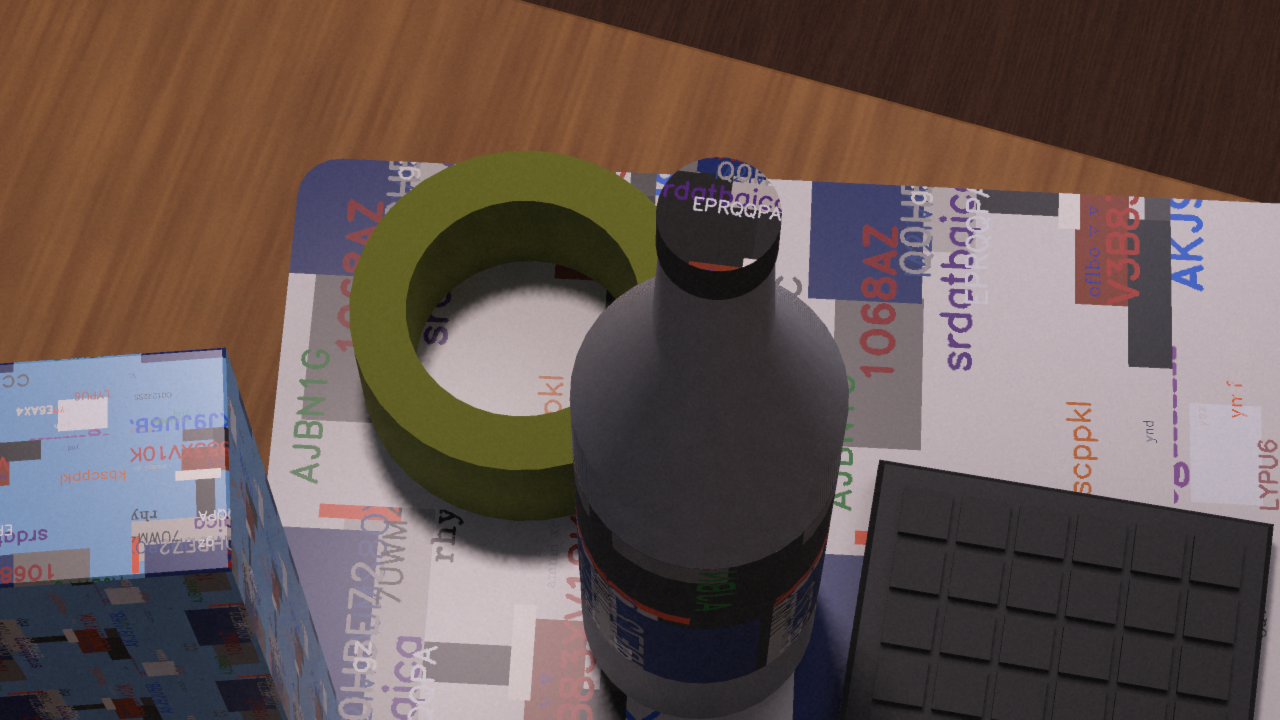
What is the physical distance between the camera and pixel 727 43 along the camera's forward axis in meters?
2.17

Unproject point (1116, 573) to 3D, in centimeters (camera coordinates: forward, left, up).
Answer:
(101.1, -15.4, -6.9)

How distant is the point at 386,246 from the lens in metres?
1.02

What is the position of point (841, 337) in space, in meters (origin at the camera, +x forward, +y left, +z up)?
(1.058, -0.068, 0.008)

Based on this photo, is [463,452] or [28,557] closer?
[28,557]

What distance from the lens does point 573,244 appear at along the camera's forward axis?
1049 millimetres

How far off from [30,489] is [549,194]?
334mm

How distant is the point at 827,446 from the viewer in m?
0.84

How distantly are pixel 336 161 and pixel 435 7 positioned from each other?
6.9cm

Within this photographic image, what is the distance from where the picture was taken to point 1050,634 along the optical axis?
1000 millimetres

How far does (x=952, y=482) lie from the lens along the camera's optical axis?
3.358 feet

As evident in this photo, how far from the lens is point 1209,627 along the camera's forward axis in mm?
1001

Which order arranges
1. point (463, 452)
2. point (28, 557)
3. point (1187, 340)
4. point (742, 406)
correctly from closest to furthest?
point (28, 557) → point (742, 406) → point (463, 452) → point (1187, 340)

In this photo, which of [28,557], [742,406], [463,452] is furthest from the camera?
[463,452]

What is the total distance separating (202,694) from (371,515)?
9.30 inches

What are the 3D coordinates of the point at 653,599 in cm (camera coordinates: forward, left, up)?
(90.3, -0.4, -6.9)

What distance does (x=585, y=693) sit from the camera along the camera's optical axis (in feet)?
3.32

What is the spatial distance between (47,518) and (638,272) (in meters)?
0.33

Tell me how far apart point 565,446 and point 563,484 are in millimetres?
19

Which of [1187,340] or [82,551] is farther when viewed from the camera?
[1187,340]

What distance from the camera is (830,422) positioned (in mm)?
838
